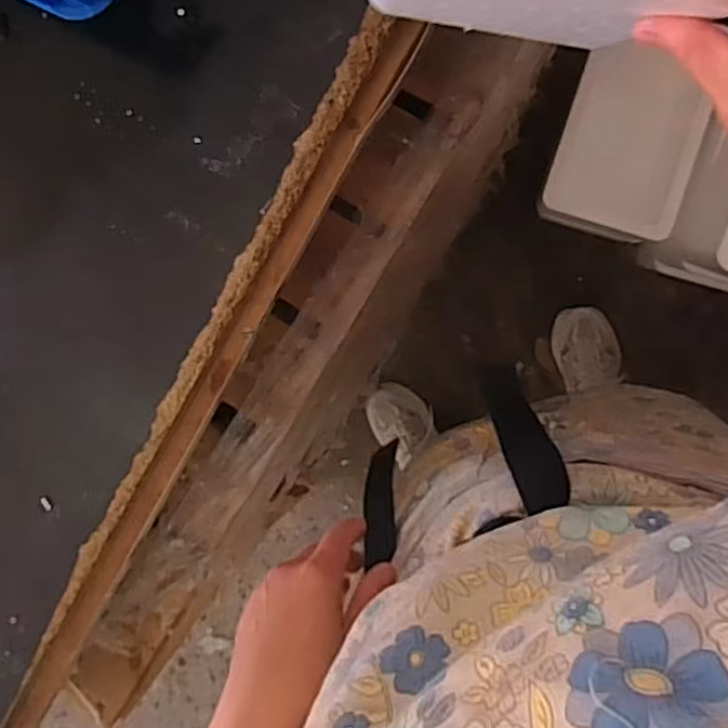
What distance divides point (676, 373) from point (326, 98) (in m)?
0.943

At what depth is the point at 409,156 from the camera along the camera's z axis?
1.948 ft

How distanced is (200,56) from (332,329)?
26.8 cm

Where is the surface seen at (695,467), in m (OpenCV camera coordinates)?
(0.198, 0.055, 0.444)

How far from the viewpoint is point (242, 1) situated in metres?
0.471

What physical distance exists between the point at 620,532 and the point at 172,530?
0.468 m

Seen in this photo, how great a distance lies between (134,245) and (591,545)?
37.0 cm

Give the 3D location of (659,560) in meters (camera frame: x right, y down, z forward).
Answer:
(0.103, 0.064, 0.266)

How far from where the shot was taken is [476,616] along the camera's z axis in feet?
1.109

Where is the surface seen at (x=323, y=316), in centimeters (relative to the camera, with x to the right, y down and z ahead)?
(-3.7, -5.1, 63.9)

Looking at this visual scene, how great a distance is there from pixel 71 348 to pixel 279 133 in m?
0.244

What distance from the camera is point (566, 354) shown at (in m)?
1.205

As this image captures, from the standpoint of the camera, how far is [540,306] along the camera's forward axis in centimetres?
125.5

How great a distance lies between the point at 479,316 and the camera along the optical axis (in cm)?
128.7

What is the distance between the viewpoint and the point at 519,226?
122.8 centimetres

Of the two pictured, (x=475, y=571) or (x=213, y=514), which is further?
(x=213, y=514)

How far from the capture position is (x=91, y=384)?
0.566 m

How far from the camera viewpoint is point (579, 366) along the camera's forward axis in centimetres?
118.9

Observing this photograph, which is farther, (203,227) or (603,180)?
(603,180)

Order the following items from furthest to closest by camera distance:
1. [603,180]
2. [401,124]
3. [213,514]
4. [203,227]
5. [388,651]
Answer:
[603,180]
[213,514]
[401,124]
[203,227]
[388,651]

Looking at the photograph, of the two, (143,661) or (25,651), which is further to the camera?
(143,661)

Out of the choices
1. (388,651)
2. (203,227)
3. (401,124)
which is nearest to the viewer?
(388,651)

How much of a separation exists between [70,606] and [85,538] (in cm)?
6.0
